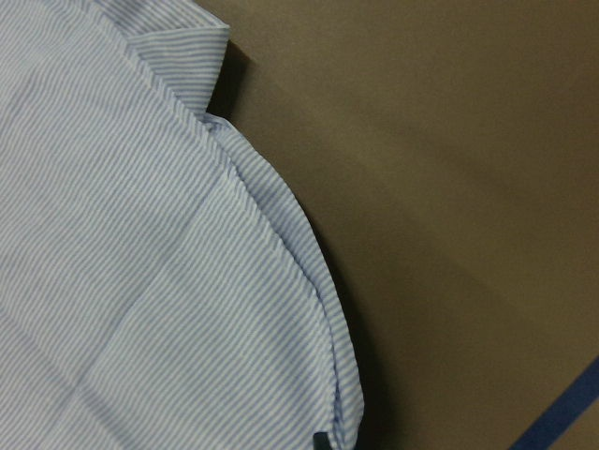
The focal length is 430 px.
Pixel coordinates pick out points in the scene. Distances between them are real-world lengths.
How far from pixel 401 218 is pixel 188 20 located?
125mm

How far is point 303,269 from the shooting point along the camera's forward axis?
0.542 ft

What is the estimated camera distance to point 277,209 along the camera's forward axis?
0.173 meters

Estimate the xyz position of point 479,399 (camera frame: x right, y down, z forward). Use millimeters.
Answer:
(71, 70, 171)

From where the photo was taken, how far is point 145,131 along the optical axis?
187 mm

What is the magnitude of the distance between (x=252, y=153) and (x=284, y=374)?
88mm

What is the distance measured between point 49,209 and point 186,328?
0.089 m

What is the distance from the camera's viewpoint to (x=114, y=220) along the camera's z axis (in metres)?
0.186

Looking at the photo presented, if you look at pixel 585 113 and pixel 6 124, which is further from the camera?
pixel 6 124

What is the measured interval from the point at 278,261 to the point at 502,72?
0.116m

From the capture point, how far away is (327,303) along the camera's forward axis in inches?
6.27

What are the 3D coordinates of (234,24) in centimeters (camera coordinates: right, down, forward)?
(-3.0, -9.0, 19.5)

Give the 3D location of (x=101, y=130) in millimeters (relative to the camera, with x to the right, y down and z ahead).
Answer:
(-88, -41, 192)

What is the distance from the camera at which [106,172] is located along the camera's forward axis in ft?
0.624

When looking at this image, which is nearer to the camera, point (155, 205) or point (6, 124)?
point (155, 205)

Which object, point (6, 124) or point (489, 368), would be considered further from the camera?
point (6, 124)

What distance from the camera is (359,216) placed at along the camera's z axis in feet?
0.597

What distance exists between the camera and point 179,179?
178 mm

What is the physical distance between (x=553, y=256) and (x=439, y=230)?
0.142 ft

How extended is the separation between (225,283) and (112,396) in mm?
70

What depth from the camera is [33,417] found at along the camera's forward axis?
0.633 ft
